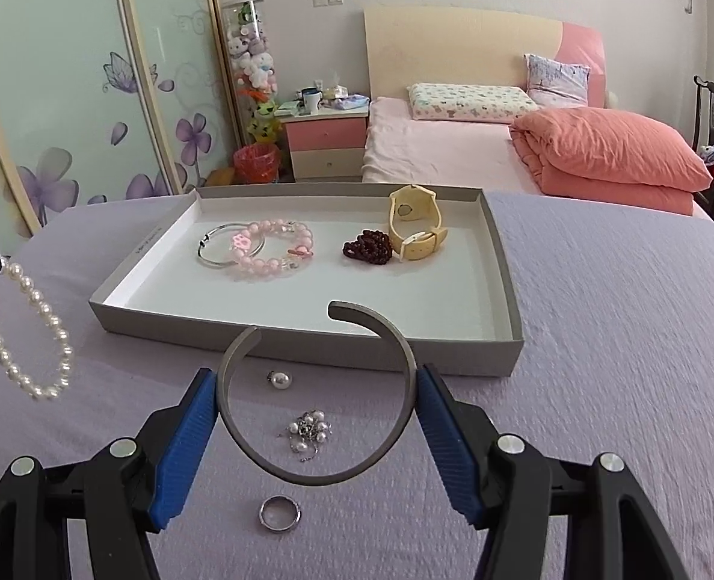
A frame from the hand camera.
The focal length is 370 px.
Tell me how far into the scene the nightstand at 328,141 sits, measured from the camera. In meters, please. around 1.877 m
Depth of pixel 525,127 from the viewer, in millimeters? around 1209 mm
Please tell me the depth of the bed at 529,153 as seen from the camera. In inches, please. around 48.0 in
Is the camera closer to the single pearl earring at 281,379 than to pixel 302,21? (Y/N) Y
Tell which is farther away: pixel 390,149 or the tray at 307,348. pixel 390,149
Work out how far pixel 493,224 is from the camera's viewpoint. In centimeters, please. around 30.7 cm
